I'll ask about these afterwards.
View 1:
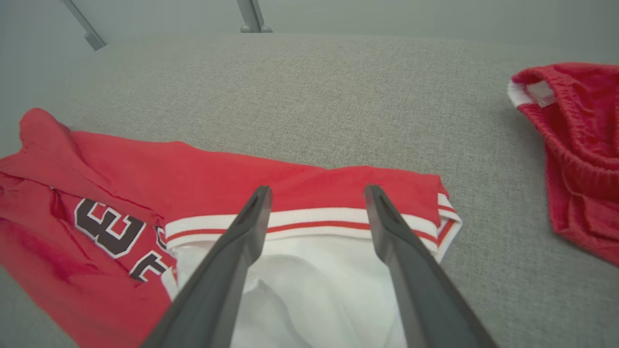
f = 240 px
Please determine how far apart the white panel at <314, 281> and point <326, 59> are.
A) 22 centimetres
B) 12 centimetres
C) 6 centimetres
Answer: A
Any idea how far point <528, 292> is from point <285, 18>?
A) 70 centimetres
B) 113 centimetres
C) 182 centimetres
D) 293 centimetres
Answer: A
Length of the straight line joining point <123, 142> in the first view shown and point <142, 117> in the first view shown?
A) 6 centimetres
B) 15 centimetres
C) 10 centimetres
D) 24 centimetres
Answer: A
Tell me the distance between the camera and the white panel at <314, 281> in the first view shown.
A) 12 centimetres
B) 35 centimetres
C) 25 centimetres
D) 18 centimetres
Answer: A
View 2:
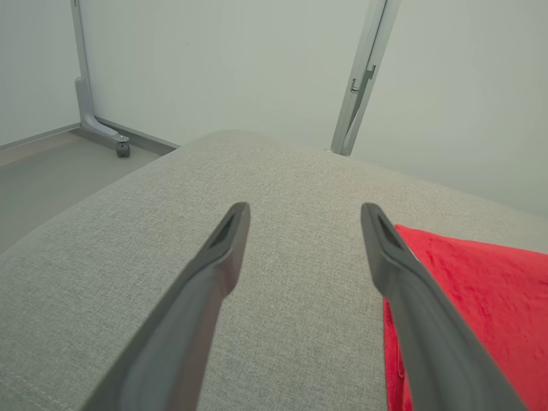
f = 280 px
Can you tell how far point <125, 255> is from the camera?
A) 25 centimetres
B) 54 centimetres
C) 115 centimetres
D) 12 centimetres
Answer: A
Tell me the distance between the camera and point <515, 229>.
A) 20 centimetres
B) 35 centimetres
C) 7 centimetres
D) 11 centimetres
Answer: B
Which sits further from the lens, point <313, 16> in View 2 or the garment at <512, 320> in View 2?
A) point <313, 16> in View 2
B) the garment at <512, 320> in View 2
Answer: A
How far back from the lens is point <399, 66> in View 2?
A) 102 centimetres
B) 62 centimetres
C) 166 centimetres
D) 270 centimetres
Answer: B
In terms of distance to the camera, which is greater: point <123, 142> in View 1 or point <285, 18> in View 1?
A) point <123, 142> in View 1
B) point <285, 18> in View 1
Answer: B
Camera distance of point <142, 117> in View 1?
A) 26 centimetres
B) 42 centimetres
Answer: A
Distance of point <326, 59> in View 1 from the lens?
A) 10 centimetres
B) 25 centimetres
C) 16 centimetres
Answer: B
